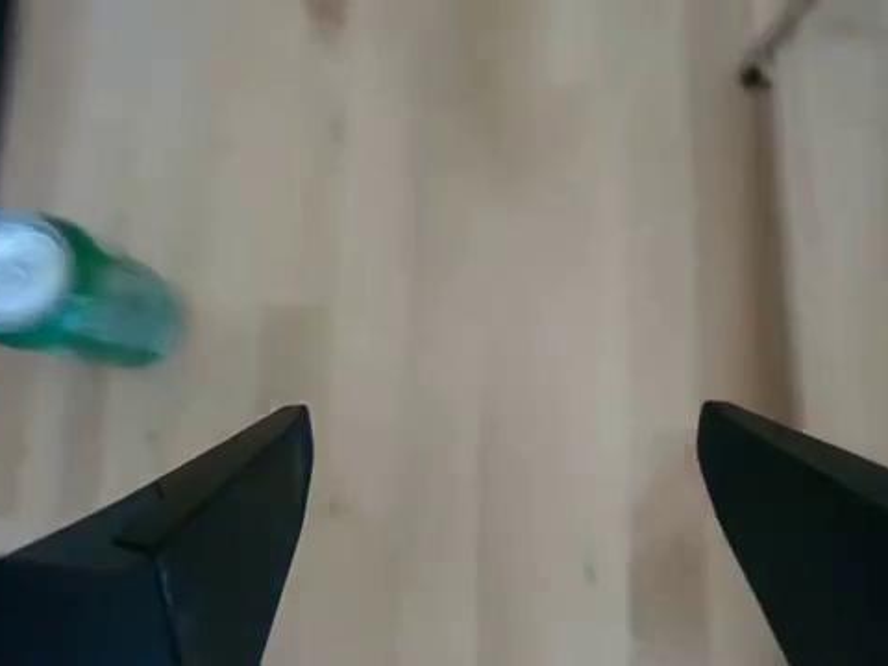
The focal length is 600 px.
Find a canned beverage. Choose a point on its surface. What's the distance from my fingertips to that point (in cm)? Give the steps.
Where the fingertips would meet: pixel (504, 435), depth ≈ 10.9 cm
Canned beverage: pixel (50, 293), depth ≈ 25.9 cm
Forward = object depth - fingertip depth = 25.9 - 10.9 = 15.0 cm
Right of the fingertips ≈ -18.2 cm
Down from the fingertips ≈ -3.6 cm
Total distance = sqrt(forward^2 + right^2 + down^2) = sqrt(15.0^2 + (-18.2)^2 + (-3.6)^2) = 23.9 cm
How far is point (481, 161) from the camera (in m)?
0.409
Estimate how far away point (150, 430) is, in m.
0.378
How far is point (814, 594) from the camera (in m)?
0.078
